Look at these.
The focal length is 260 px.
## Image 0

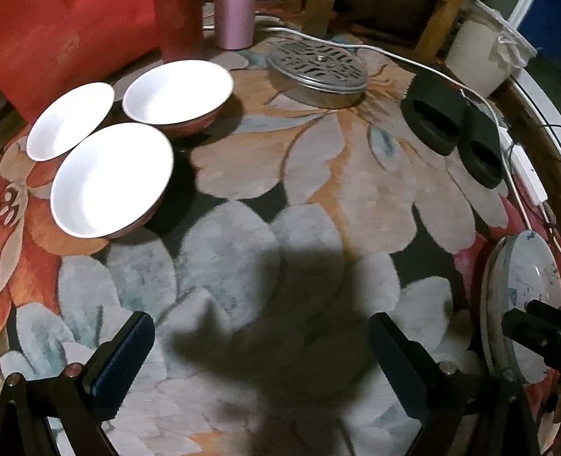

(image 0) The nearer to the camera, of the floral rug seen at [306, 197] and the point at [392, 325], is the point at [392, 325].
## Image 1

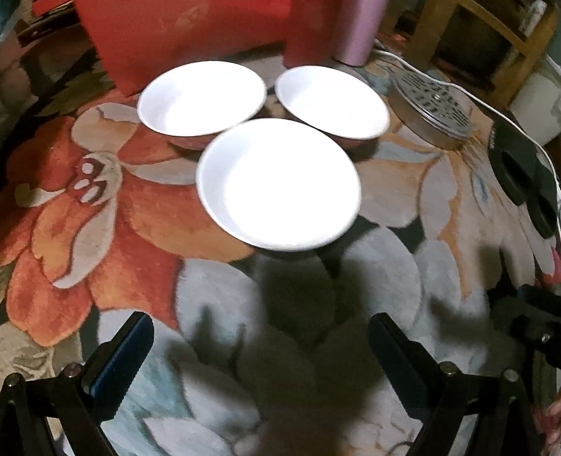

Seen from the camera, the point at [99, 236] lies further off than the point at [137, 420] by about 54 mm.
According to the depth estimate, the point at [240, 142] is 187 mm from the camera.
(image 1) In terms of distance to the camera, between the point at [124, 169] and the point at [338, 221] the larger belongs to the point at [124, 169].
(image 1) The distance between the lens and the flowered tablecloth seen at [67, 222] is 182 mm.
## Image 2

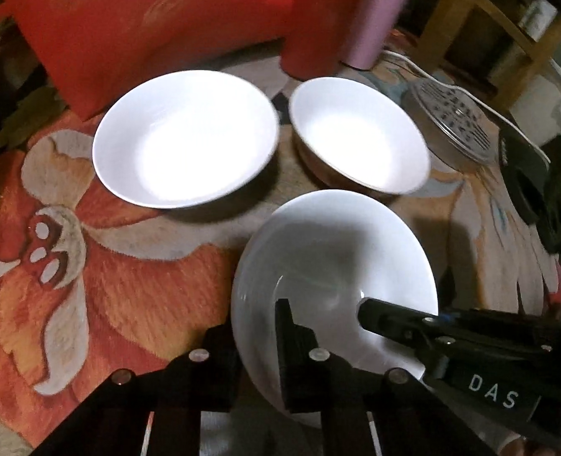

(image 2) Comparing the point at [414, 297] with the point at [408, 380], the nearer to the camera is the point at [408, 380].
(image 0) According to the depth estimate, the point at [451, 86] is 404 mm from the camera.
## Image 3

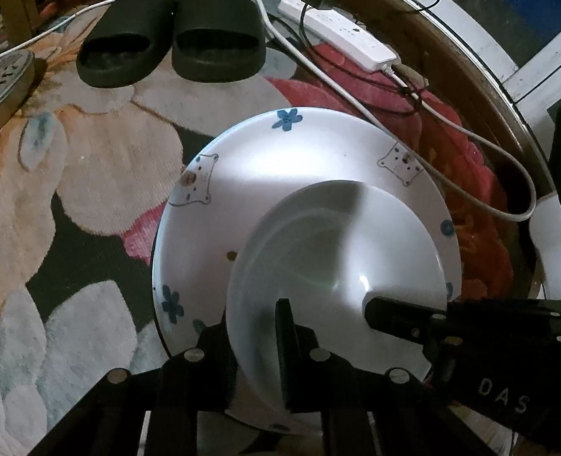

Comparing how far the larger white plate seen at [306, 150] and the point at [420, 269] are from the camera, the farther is the larger white plate seen at [306, 150].
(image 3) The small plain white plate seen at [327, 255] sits 140 mm from the camera.
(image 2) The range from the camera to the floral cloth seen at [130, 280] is 141 mm.
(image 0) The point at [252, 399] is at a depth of 160 mm.
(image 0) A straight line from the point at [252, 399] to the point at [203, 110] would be 272 mm long.
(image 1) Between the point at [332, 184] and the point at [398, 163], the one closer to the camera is the point at [332, 184].
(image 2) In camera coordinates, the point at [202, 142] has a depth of 167 mm.
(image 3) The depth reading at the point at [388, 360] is 122 mm.
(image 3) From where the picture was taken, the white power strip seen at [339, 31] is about 276 mm away.
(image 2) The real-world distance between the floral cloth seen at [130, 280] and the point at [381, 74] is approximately 380 mm.
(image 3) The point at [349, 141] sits 161 mm from the camera.
